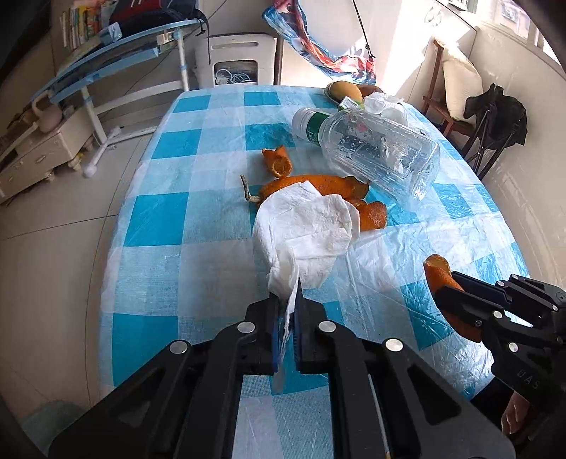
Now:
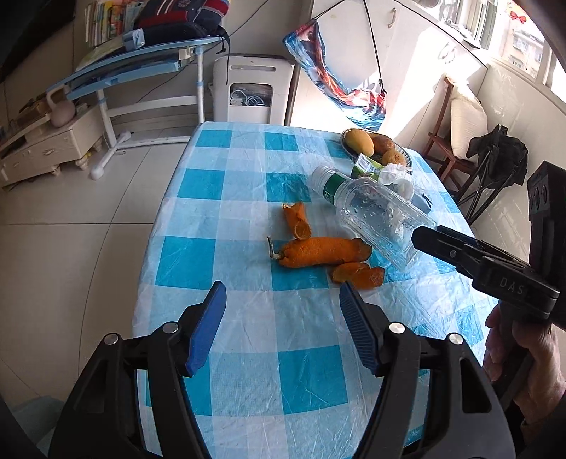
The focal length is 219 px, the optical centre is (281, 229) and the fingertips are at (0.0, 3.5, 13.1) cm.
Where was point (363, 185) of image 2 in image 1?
[348, 114]
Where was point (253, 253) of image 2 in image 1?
[229, 201]
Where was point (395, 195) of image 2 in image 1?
[385, 119]
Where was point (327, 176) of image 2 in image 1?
[309, 116]
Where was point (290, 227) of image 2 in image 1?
[269, 169]
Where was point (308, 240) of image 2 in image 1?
[289, 177]
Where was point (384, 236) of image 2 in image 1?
[379, 162]
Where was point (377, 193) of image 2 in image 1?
[367, 127]
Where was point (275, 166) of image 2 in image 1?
[255, 119]
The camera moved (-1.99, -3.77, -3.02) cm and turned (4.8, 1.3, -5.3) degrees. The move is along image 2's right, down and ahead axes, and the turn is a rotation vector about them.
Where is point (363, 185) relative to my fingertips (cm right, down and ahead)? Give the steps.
Same point in image 1: (348, 114)
Lens distortion: too large to triangulate
Depth by eye ≈ 21.1 cm
Right of the camera ≈ 8.5 cm
Down from the camera ≈ -4.5 cm
From the fingertips = (right, down, depth) − fingertips = (8.5, -4.5, 21.1) − (0.0, 3.5, 13.1) = (8.5, -8.0, 8.0) cm
Between the fingers? no
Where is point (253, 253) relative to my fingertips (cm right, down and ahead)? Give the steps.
Same point in image 1: (229, 201)
Lens distortion: small
Corrected for the turn = (229, 201) rotated by (-4.8, -1.3, 5.3) degrees = (226, 214)
Shift in y = 214 − 253 = -39 px
Pixels from centre = 214 − 229 = -15 px
Depth = (focal length × move down − pixels from centre × move ahead) / shift = (219 × (-3.77) − (-15) × (-3.02)) / (-39) = (-825.63 − 45.3) / (-39) = -870.93 / (-39) = 22.3 cm
Right of the camera = (x − centre x) × depth / focal length = (253 − 281) × 22.3 / 219 = -2.9 cm
Down from the camera = (y − centre y) × depth / focal length = (253 − 229) × 22.3 / 219 = 2.4 cm
From the fingertips = (right, down, depth) − fingertips = (-2.9, 2.4, 22.3) − (0.0, 3.5, 13.1) = (-2.9, -1.1, 9.2) cm
Between the fingers? no
